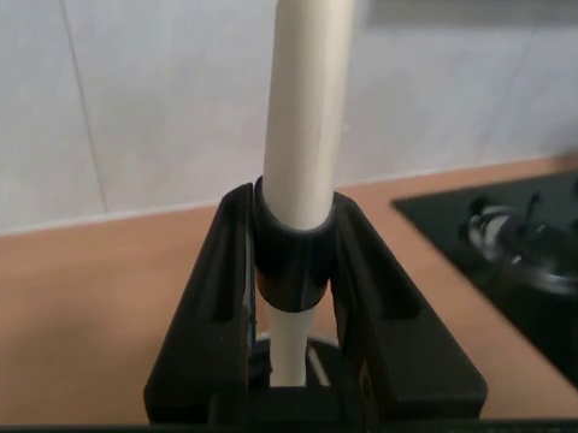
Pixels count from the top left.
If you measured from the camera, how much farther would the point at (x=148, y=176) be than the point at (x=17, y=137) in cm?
12.6
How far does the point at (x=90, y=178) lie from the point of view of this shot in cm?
62.2
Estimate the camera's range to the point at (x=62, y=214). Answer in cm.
63.3
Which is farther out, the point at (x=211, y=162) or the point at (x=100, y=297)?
point at (x=211, y=162)
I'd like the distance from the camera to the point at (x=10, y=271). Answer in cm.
51.5
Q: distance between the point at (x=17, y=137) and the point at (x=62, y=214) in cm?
14.7
